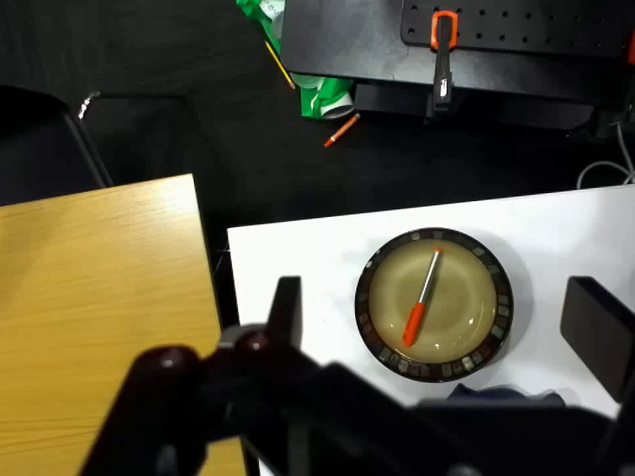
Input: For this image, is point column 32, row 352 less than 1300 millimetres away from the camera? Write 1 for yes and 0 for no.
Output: 1
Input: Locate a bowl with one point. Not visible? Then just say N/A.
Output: column 465, row 297
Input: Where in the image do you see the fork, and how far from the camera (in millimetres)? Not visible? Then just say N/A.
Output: N/A
